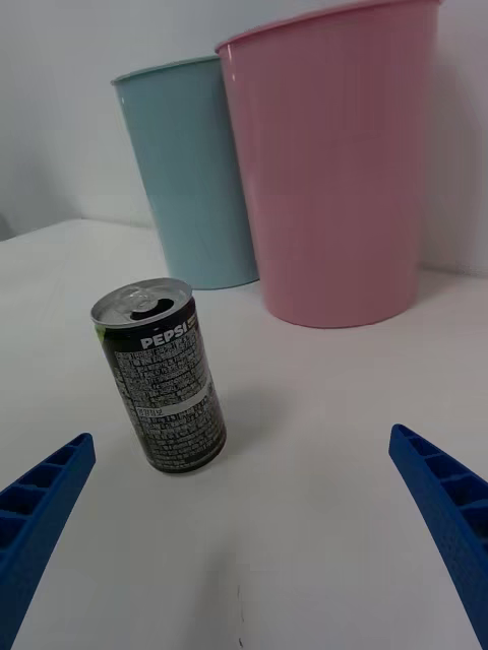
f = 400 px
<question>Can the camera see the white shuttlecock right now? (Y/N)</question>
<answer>N.</answer>
<question>Between point (359, 69) and point (34, 90), which is further from where the shot was taken?</question>
<answer>Point (34, 90).</answer>
<question>For this image, determine the depth of point (321, 48).</question>
<answer>24.2 cm.</answer>
<question>please estimate depth for the can at (163, 381)
If something is missing from the image, reply 'skip'.</question>
<answer>19.9 cm.</answer>
